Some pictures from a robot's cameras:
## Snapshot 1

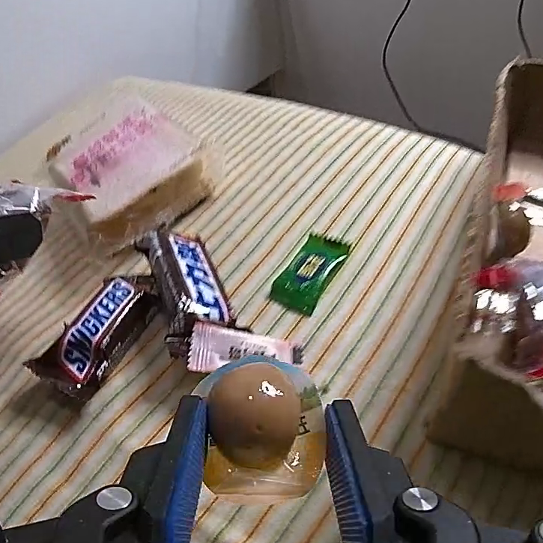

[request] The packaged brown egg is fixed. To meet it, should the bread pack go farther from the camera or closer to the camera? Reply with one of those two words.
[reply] Closer
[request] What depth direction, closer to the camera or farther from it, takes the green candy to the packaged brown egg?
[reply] Closer
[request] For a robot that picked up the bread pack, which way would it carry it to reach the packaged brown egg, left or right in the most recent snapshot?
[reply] Right
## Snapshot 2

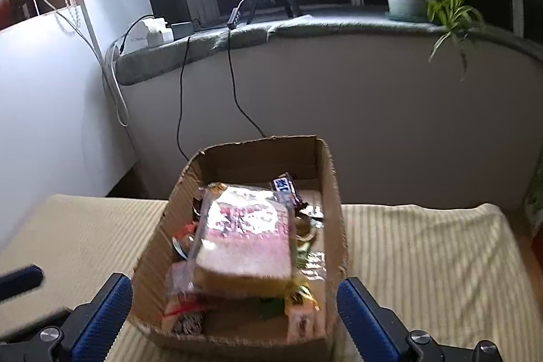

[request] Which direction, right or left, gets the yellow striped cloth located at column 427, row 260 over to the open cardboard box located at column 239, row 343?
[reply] Left
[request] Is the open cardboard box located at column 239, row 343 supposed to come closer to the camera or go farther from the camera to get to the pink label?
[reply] Farther
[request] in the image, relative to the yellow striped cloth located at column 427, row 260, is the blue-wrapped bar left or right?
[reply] Left
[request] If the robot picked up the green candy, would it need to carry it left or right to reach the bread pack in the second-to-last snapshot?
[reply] Left
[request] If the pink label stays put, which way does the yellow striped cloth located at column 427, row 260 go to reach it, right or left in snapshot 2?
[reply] Left
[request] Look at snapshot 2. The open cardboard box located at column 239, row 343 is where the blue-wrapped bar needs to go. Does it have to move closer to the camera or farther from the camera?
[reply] Closer
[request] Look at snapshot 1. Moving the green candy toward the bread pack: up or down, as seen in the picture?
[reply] Up
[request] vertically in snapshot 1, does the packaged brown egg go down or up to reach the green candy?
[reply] Up
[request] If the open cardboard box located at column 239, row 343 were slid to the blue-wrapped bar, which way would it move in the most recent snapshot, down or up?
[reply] Up
